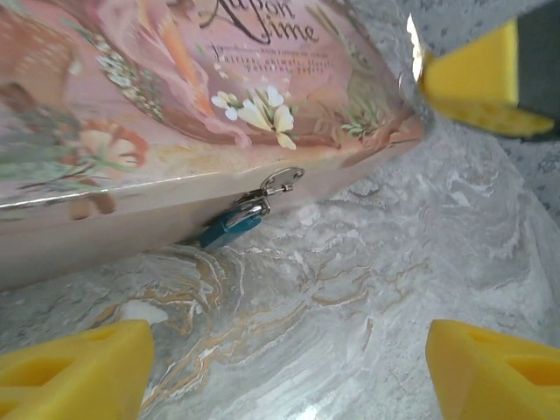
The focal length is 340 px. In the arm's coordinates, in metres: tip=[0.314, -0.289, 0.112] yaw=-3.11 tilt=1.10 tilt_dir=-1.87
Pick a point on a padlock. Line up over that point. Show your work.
Padlock: pixel (229, 226)
Spot straight below the gripper: (182, 373)
Offset right in the image ≈ 0.000 m
Offset up in the image ≈ 0.060 m
Image right, in the arm's axes = (cos(yaw), sin(yaw)) = (cos(-3.11), sin(-3.11)) = (-1.000, -0.032)
Image up, in the arm's axes = (-sin(yaw), cos(yaw)) = (0.032, -1.000)
Move = offset right * image right + offset up * image up = 0.000 * (-1.000, -0.032) + 0.060 * (0.032, -1.000) = (0.002, -0.060) m
Goal = tip + move = (0.314, -0.289) + (0.002, -0.060) = (0.316, -0.349) m
Distance to move = sqrt(0.002^2 + (-0.060)^2) = 0.060 m
Lined up to begin with (within 0.02 m)? 0.060 >= 0.02, so no
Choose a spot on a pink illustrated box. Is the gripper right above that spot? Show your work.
Pink illustrated box: pixel (176, 96)
Spot straight below the gripper: (182, 373)
Offset right in the image ≈ -0.043 m
Offset up in the image ≈ 0.076 m
Image right, in the arm's axes = (cos(yaw), sin(yaw)) = (cos(-3.11), sin(-3.11)) = (-1.000, -0.032)
Image up, in the arm's axes = (-sin(yaw), cos(yaw)) = (0.032, -1.000)
Move = offset right * image right + offset up * image up = -0.043 * (-1.000, -0.032) + 0.076 * (0.032, -1.000) = (0.045, -0.075) m
Goal = tip + move = (0.314, -0.289) + (0.045, -0.075) = (0.359, -0.364) m
Distance to move = sqrt(0.045^2 + (-0.075)^2) = 0.087 m
Lined up (within 0.02 m)? 0.087 >= 0.02, so no
